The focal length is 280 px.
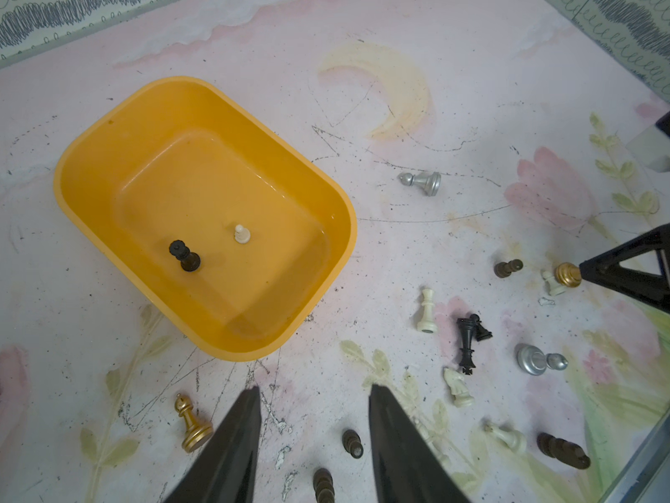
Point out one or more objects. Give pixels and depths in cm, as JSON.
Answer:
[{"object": "white pawn", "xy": [241, 233], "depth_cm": 27.4}, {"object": "silver pawn", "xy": [422, 181], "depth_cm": 32.4}, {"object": "storage box", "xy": [162, 143], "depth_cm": 29.1}]

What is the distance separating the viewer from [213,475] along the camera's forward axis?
60mm

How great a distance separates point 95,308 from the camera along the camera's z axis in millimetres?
251

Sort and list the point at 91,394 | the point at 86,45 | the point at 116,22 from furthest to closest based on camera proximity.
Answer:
the point at 116,22 → the point at 86,45 → the point at 91,394

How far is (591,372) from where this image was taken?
0.299 m

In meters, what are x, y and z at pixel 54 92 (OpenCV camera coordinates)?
(-0.334, -0.177, 0.306)

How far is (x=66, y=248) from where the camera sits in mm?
261

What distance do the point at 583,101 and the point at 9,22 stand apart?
29.23 inches

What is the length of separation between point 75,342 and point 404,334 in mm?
306

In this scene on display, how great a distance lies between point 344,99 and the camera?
1.172 ft

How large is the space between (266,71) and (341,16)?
0.146m

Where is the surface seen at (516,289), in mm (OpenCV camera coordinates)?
(190, 36, 314)

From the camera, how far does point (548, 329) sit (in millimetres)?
306

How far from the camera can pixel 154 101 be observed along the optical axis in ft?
0.847

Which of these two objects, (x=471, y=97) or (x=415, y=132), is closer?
(x=415, y=132)

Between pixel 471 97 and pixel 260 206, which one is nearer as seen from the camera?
pixel 260 206

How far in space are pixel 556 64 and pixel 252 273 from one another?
0.504 metres

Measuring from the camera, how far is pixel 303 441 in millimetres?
246
